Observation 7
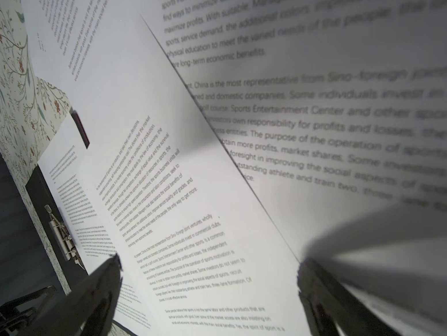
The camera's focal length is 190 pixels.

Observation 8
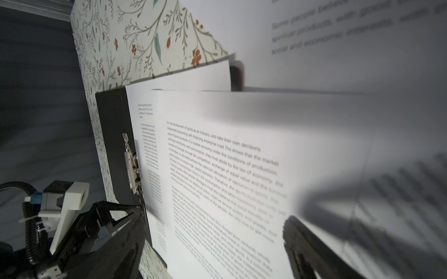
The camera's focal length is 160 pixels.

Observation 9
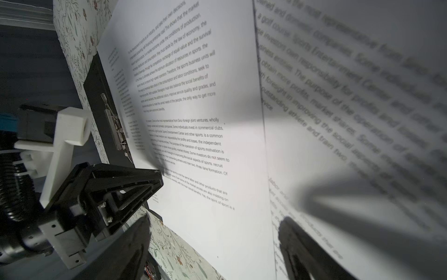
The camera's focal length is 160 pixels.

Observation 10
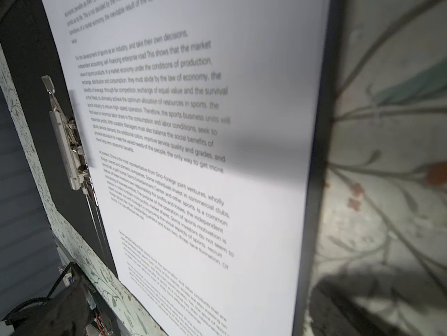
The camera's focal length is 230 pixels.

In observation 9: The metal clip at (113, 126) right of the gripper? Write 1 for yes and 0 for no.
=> 0
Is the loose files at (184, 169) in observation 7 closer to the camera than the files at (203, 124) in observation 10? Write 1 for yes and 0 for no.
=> 0
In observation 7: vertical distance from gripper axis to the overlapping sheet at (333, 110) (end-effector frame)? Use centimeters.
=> Up by 7.0 cm
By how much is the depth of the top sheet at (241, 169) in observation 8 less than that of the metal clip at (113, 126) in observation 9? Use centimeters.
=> 20.9 cm
